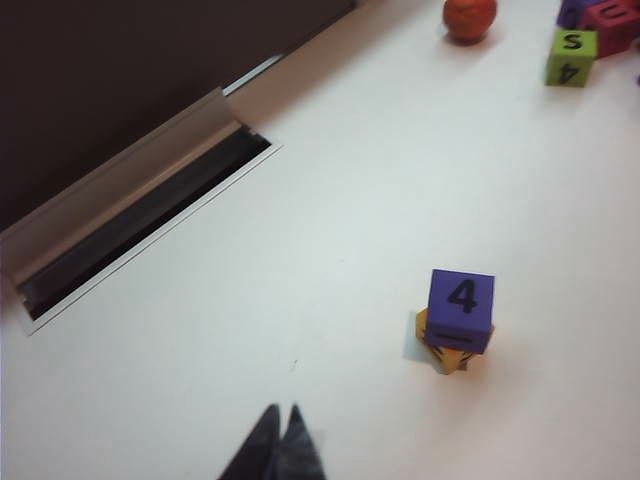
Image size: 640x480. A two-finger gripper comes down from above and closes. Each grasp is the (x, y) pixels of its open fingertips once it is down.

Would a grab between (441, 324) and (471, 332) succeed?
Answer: No

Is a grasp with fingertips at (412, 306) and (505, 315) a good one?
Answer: Yes

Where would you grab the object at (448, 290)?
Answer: [[415, 310], [501, 325]]

